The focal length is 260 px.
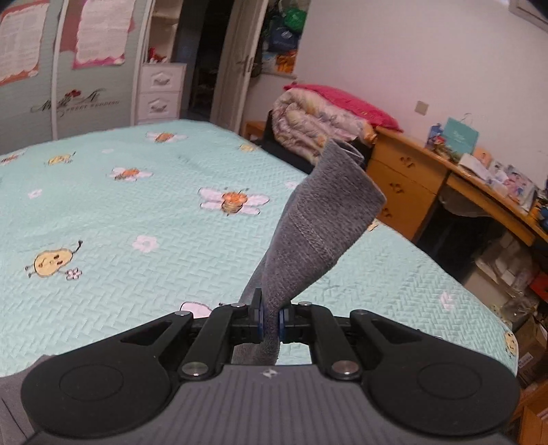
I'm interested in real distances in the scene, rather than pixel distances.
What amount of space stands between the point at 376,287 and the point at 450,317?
0.202m

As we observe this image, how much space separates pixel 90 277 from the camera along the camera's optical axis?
36.0 centimetres

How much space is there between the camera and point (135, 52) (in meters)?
1.395

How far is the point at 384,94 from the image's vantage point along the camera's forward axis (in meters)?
1.550

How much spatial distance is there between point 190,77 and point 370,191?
181.60 inches

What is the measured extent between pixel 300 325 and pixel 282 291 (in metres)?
0.018

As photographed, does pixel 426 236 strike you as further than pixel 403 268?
Yes

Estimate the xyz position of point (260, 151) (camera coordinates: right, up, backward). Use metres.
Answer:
(-0.040, 0.339, -1.016)

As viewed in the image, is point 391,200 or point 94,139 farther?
point 391,200

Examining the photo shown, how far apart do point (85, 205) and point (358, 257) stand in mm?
664

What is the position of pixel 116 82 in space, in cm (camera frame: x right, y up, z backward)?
(-118.4, 116.2, -145.1)

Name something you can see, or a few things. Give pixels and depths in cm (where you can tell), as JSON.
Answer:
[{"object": "mint quilted cover", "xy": [120, 223], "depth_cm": 48.8}, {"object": "grey knitted garment", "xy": [317, 219]}, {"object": "wooden desk", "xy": [428, 171], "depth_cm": 105.1}]

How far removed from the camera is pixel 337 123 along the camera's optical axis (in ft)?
4.101

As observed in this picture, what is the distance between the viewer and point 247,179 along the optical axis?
0.775 m

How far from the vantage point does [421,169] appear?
1075 mm

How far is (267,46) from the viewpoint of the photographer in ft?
7.028

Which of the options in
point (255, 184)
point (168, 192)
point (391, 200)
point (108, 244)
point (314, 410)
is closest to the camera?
point (314, 410)

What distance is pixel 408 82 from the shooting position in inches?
54.38
